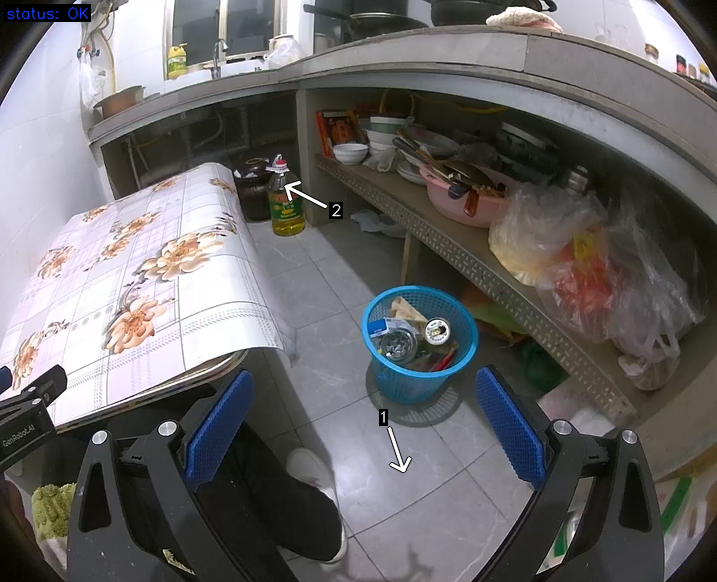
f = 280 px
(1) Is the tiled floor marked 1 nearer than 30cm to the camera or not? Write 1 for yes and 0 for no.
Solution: 0
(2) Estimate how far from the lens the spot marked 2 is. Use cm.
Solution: About 107.9cm.
